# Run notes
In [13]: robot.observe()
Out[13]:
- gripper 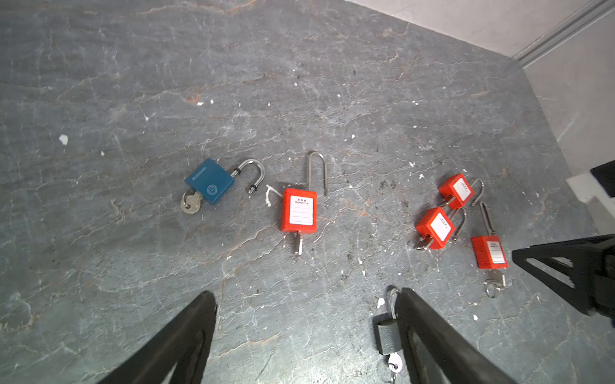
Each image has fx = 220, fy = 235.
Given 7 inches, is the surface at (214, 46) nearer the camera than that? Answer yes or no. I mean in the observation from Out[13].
no

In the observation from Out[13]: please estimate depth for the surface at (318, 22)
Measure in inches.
15 inches

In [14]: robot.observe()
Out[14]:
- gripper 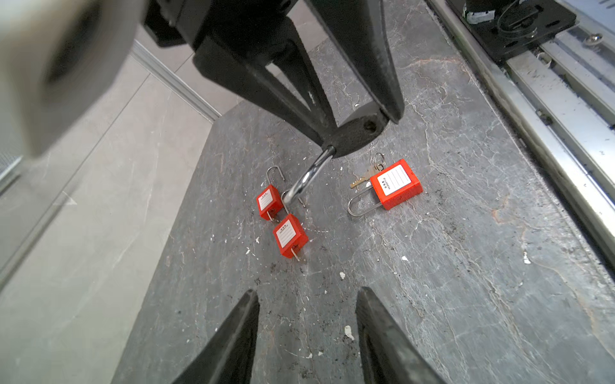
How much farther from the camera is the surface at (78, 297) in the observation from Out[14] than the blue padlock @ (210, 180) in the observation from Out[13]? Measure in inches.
8 inches

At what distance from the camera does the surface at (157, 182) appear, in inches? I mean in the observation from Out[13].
9 inches

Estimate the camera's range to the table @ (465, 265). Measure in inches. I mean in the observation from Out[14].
7 inches

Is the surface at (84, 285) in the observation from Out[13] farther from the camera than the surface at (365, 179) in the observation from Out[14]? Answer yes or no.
no

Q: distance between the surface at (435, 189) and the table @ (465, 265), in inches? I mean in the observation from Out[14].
3 inches

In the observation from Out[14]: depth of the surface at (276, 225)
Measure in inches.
14 inches

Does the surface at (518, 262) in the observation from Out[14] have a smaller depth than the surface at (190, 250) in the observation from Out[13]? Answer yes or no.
yes

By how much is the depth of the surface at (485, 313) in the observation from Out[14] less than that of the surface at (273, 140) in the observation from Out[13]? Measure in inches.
5 inches

